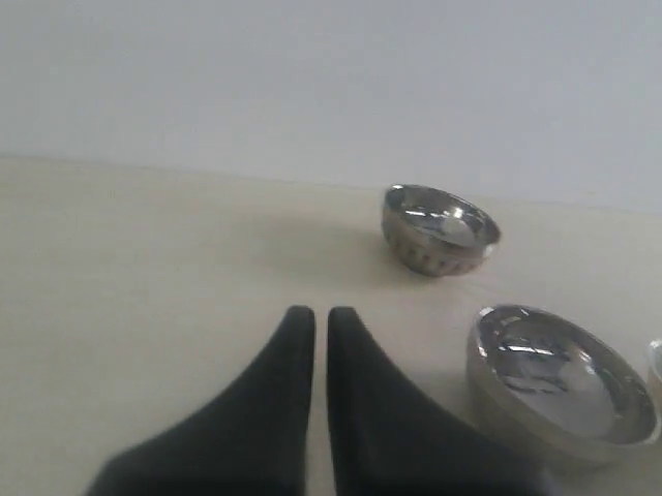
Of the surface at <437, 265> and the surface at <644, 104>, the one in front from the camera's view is the surface at <437, 265>.
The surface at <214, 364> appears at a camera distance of 39.8 centimetres.
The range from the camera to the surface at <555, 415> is 41.5 centimetres.
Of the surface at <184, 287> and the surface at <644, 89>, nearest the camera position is the surface at <184, 287>.
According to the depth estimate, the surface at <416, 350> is 46.8 centimetres from the camera.
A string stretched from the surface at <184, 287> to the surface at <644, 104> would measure 78.4 centimetres.
